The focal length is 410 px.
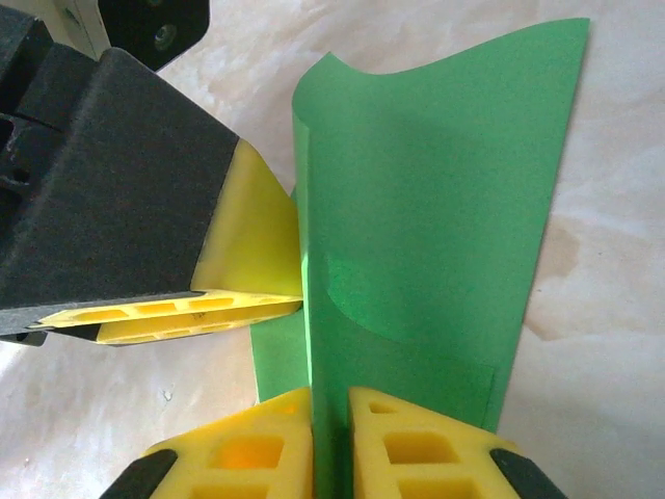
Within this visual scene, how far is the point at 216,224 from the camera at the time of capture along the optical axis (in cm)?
8.2

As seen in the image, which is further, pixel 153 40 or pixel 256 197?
pixel 153 40

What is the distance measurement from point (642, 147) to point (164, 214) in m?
0.107

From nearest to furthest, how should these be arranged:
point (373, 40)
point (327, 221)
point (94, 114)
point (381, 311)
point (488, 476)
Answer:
point (488, 476) < point (94, 114) < point (381, 311) < point (327, 221) < point (373, 40)

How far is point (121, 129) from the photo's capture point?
8.0cm

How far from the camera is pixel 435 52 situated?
15.2 centimetres

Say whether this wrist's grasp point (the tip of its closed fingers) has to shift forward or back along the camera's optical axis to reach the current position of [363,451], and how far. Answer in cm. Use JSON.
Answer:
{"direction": "back", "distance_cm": 2.9}

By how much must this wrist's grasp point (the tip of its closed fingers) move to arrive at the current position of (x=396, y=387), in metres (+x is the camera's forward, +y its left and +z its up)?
(0.011, -0.016, 0.001)

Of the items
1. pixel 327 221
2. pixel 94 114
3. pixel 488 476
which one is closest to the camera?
pixel 488 476

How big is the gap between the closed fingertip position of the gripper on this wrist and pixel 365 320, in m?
0.030

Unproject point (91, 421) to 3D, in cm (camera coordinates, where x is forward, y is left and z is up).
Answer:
(18.1, 10.8, -7.5)

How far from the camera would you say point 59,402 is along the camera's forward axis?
207 millimetres

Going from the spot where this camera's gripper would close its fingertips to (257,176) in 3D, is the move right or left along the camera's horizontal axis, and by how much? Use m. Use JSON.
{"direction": "left", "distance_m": 0.017}

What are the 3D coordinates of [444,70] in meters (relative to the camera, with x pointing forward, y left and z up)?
(0.141, -0.039, 0.064)

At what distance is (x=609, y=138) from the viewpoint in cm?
9.9

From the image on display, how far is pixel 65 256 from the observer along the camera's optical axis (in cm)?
7.2

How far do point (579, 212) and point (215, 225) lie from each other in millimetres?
83

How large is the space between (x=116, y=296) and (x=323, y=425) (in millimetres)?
47

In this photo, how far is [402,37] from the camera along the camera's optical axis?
0.553ft

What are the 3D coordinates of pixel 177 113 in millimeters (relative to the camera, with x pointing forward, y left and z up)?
(85, 32, 29)

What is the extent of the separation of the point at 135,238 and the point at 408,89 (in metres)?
0.111

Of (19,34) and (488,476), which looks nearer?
(488,476)

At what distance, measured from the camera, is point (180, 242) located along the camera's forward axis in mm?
79

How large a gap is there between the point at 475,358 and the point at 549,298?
0.021m

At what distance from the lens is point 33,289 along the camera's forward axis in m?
0.070

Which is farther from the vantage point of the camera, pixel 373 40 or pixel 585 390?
pixel 373 40
